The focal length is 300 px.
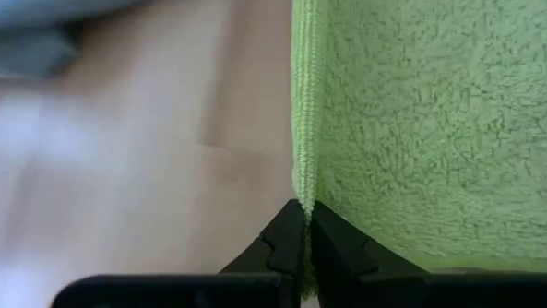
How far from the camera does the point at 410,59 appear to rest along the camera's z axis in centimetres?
11.6

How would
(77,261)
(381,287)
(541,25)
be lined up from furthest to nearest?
(77,261) → (541,25) → (381,287)

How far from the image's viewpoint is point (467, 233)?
0.107 metres

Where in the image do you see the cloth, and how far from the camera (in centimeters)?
[422,121], 11.3 centimeters

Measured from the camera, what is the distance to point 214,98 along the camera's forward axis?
5.56 inches

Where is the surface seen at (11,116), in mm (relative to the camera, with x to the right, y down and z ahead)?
(-144, -20, 164)

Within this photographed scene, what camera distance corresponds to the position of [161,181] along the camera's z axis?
139 millimetres

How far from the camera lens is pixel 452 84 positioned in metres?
0.113

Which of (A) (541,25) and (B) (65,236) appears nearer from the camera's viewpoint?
(A) (541,25)

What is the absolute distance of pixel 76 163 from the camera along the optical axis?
150mm

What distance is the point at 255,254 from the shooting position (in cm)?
6.5

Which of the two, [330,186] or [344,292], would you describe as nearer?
[344,292]

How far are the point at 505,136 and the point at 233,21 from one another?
0.126 m

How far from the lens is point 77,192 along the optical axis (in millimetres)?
147

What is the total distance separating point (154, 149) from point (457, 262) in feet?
0.445

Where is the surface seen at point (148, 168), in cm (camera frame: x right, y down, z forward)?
(-5.9, 0.7, 14.2)

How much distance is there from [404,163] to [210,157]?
82mm

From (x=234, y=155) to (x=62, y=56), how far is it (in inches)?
4.51
